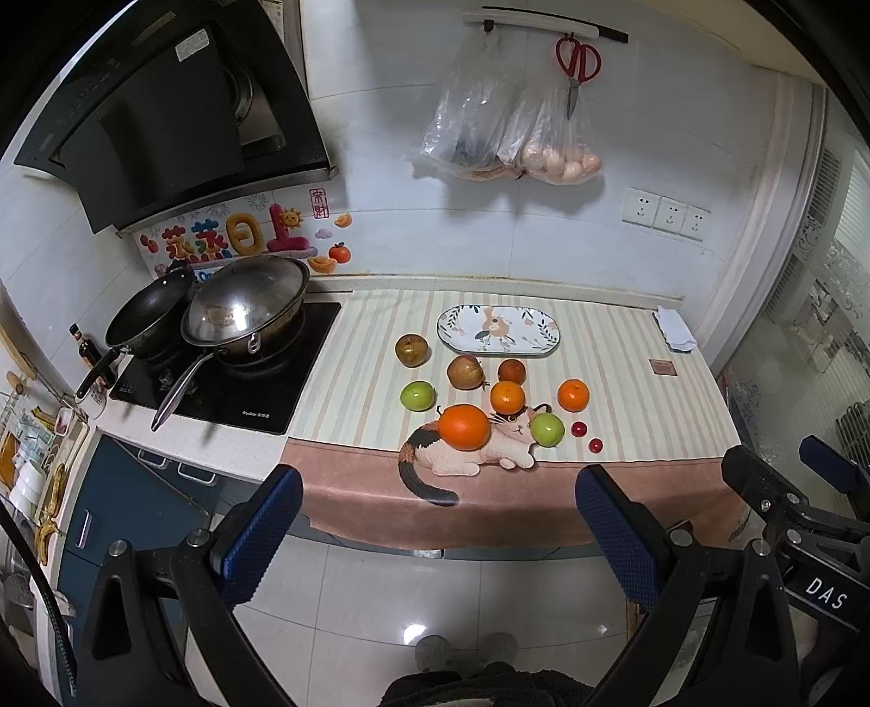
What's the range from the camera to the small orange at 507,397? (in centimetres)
Estimated at 57 centimetres.
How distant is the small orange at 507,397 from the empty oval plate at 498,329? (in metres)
roughly 0.22 metres
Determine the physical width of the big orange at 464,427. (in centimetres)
Something like 9 centimetres.
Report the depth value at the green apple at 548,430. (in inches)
I'd estimate 21 inches.
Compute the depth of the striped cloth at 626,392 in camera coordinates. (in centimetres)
Its depth is about 62 centimetres.
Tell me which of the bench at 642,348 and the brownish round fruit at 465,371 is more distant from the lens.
That would be the bench.
